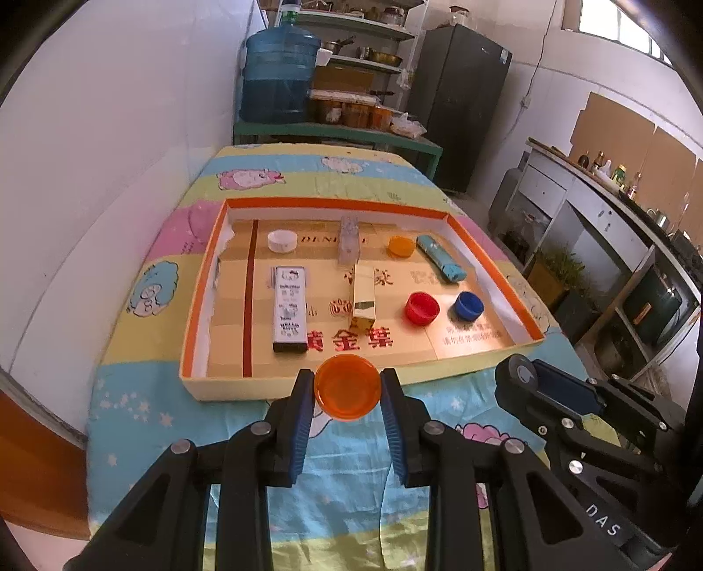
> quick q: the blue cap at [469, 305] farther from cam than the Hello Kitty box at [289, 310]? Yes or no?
yes
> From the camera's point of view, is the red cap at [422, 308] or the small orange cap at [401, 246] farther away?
small orange cap
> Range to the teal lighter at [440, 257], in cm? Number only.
29.3
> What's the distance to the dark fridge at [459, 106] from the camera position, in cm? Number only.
147.0
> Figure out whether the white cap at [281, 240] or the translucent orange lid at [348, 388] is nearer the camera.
translucent orange lid
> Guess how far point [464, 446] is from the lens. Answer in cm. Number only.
6.7
